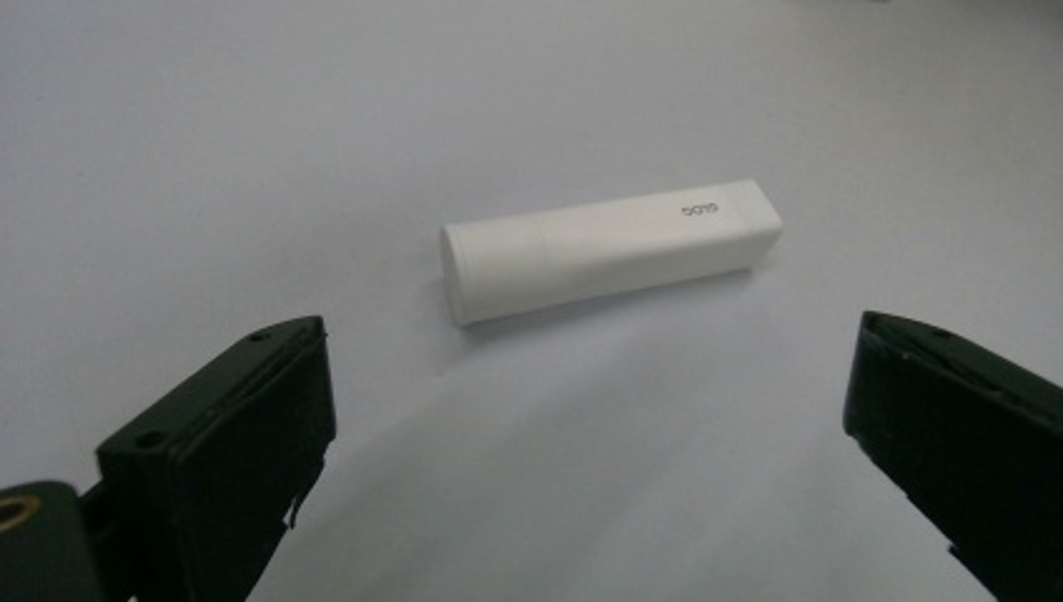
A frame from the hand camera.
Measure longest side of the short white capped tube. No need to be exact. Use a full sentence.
Tip to tip, the short white capped tube measures about 9 cm.
